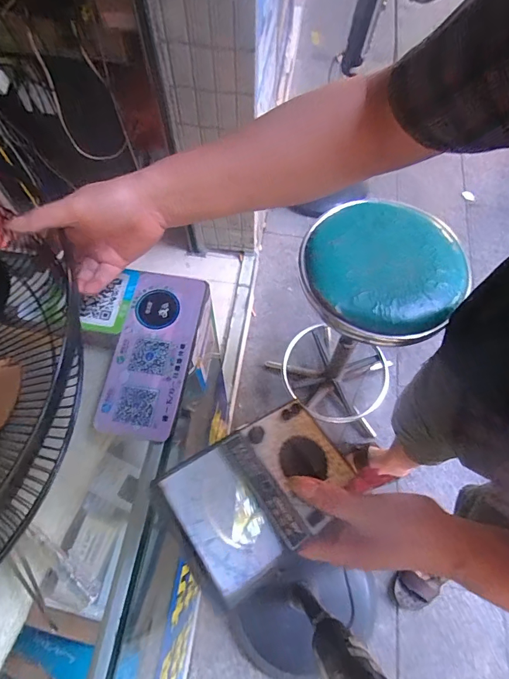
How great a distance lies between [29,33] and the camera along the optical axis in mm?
1087

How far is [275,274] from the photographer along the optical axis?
1.750 metres

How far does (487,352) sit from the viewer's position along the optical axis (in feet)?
1.601

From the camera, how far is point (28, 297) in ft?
1.561

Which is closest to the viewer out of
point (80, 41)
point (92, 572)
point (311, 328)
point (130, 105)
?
point (92, 572)

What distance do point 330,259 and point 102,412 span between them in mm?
506

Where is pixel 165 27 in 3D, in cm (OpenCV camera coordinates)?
(-20.3, -70.8, 93.0)

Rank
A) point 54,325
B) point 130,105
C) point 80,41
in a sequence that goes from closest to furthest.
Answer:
point 54,325, point 80,41, point 130,105

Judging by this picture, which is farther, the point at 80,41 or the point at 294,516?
the point at 80,41

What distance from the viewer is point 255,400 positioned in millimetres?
1501

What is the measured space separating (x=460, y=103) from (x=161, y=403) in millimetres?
384

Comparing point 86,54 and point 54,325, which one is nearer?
point 54,325

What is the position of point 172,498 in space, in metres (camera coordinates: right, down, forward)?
(-0.065, 0.126, 0.326)

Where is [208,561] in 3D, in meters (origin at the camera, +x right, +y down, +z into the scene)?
(-0.034, 0.166, 0.305)

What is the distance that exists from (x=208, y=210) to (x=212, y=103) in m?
0.844

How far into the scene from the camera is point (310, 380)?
4.645 feet

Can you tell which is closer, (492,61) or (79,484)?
(492,61)

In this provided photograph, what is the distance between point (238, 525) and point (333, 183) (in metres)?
0.348

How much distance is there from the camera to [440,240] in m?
0.786

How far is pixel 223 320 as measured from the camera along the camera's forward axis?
1.552 metres

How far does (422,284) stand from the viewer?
744mm

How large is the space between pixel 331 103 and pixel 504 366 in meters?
0.329

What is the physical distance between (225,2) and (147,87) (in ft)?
1.324
